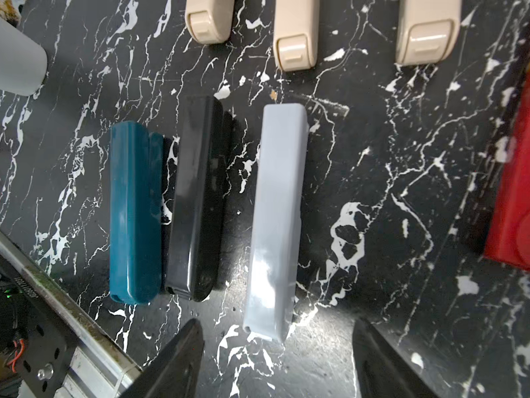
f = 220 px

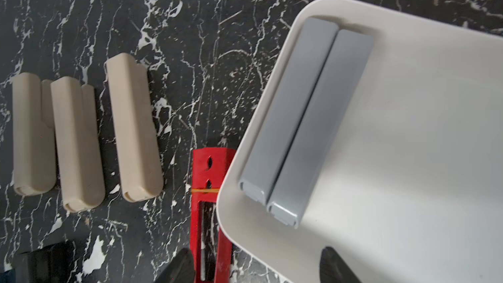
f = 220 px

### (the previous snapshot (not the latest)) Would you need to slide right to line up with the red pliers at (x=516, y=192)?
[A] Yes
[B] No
[A] Yes

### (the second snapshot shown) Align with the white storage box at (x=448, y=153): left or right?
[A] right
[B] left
[A] right

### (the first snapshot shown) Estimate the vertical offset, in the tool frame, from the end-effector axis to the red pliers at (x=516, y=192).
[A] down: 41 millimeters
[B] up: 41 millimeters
[B] up: 41 millimeters

